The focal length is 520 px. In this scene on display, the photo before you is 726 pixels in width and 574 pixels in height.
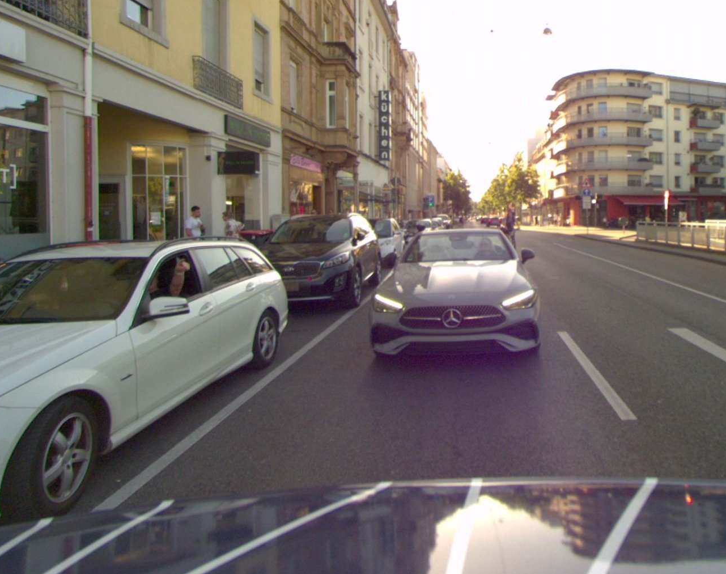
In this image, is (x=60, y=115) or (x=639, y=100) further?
(x=639, y=100)

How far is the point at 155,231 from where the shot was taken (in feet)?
51.1

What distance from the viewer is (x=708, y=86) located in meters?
54.7

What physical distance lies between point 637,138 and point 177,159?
5219cm

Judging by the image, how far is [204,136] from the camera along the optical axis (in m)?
13.9

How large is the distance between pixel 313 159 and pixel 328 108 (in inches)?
115

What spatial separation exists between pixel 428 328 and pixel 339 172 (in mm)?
20780

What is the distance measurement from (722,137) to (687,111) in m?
7.30

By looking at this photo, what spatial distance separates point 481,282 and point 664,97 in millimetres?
62904

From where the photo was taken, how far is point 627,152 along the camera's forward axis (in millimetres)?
53218

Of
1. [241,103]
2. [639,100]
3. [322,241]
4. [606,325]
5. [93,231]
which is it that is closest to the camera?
[606,325]

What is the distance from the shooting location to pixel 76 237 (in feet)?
32.9

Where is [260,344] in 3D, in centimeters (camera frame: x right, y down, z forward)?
(-98, 57, 593)

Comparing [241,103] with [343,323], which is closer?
[343,323]

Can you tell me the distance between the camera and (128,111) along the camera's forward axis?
11.0 meters

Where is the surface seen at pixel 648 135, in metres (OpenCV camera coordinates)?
(33.46, -17.48, 53.55)

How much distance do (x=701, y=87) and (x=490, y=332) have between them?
68368mm

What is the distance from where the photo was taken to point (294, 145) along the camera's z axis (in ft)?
64.2

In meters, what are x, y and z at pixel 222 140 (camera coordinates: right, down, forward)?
(-3.53, -3.89, 14.42)

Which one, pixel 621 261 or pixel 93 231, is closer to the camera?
pixel 93 231

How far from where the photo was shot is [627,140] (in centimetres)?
5170

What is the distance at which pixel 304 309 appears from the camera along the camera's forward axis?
342 inches

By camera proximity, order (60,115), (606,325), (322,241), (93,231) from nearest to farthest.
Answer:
1. (606,325)
2. (60,115)
3. (93,231)
4. (322,241)
